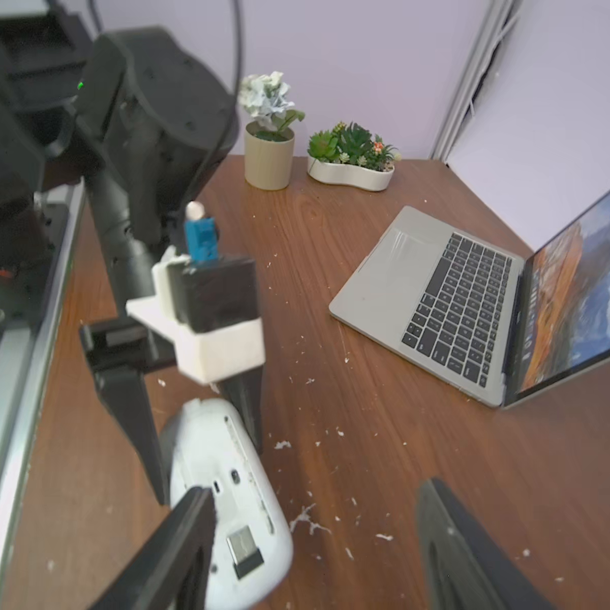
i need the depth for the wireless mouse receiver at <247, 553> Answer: around 17.7 cm
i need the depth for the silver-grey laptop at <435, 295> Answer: around 45.9 cm
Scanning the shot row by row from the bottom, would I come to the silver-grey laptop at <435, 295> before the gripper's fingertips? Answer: no
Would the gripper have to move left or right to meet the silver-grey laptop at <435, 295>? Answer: right
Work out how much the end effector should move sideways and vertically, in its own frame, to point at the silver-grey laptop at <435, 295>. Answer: right by 17.5 cm, down by 10.4 cm
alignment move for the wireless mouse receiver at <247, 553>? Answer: left by 2.9 cm, down by 9.8 cm
